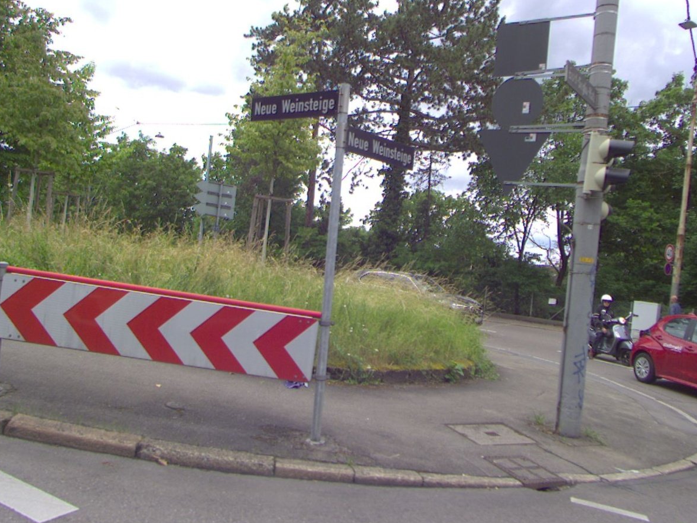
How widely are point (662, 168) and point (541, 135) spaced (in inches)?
907

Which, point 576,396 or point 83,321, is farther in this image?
point 576,396

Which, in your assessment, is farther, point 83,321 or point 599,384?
point 599,384

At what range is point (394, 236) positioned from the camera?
30367 mm

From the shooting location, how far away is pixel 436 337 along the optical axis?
8351mm

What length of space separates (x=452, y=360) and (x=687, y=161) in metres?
21.5

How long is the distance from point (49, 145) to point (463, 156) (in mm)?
26921

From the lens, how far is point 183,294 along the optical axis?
7283mm

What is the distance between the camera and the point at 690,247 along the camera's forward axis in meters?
23.6

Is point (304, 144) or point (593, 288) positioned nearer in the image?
point (593, 288)

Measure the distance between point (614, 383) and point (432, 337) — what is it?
5.46 m

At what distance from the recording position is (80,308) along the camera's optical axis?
4444 millimetres

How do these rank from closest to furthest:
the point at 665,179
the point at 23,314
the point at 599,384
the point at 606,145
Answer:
the point at 23,314 < the point at 606,145 < the point at 599,384 < the point at 665,179

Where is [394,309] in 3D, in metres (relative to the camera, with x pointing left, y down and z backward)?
(-0.66, 0.67, -8.45)

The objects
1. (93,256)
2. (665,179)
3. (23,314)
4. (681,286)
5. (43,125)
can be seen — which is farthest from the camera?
(665,179)

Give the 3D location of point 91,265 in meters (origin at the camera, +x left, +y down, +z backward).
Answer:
(3.28, 0.04, -7.30)

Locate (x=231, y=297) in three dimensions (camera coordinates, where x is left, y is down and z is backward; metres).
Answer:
(1.48, 0.43, -7.30)

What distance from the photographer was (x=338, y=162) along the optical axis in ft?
99.6

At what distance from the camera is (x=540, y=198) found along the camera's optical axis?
1021 inches

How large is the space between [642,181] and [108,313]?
29321 mm

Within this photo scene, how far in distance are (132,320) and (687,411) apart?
926 centimetres

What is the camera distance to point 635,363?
1279 centimetres

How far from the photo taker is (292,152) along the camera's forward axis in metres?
11.1
